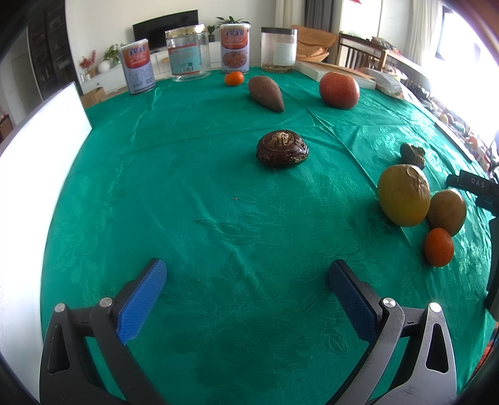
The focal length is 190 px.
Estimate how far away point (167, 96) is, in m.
0.278
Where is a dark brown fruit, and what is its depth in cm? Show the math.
Pixel: (282, 149)
Edges: (255, 153), (306, 144)
Apparent size = sqrt((306 - 255)^2 + (153 - 144)^2) = 52 px
True size: about 4.4 cm
Depth = focal length * true size / apparent size = 190 * 4.4 / 52 = 16.1 cm
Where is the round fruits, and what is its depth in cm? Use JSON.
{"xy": [402, 194], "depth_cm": 10.6}
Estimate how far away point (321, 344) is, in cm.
8.3
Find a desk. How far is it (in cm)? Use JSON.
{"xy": [186, 174], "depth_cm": 16.0}
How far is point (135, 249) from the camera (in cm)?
11.7
